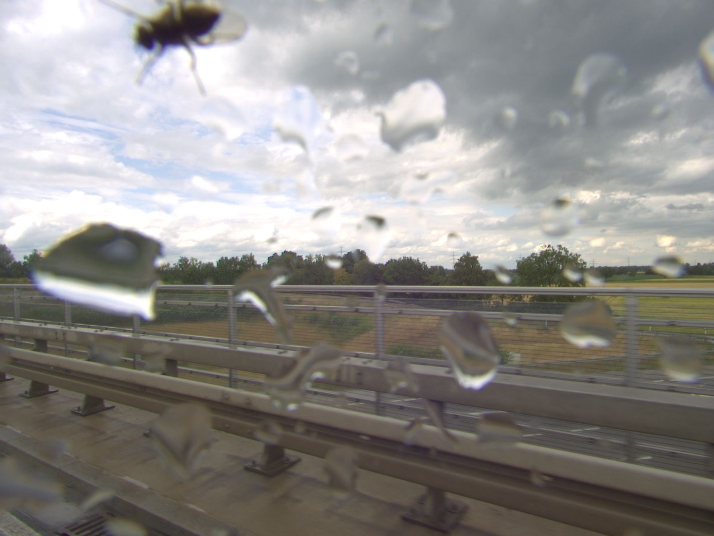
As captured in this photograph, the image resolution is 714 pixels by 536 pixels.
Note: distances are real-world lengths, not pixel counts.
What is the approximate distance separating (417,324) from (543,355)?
86.1ft

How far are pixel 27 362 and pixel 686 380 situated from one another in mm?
42116

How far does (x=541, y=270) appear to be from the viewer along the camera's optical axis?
76.8 meters

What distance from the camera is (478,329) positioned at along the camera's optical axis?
219 ft

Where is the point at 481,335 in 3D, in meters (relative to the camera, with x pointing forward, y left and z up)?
(64.87, -18.56, -9.69)

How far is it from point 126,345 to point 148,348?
0.39 metres

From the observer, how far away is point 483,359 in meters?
40.0

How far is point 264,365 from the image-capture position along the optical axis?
4339 cm

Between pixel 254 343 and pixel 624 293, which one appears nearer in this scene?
pixel 624 293

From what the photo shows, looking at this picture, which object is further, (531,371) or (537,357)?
(537,357)

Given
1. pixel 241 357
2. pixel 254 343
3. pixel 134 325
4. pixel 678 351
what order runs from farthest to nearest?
1. pixel 241 357
2. pixel 134 325
3. pixel 254 343
4. pixel 678 351

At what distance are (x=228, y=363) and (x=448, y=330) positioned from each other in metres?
36.0

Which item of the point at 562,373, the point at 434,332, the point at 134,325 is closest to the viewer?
the point at 134,325

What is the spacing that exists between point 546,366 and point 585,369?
3.44 metres

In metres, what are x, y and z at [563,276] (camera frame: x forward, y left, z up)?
(74.10, -35.33, -1.42)

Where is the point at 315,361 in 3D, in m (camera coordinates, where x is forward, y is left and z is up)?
(45.64, 4.20, -9.18)

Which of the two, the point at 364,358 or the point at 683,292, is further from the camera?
the point at 364,358

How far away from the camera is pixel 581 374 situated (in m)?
37.0

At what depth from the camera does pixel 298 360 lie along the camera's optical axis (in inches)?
1786

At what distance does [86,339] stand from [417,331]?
66482mm

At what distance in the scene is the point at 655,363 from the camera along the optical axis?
40.5m

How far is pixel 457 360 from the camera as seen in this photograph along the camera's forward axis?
40.4 meters

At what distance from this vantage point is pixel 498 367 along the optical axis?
129ft
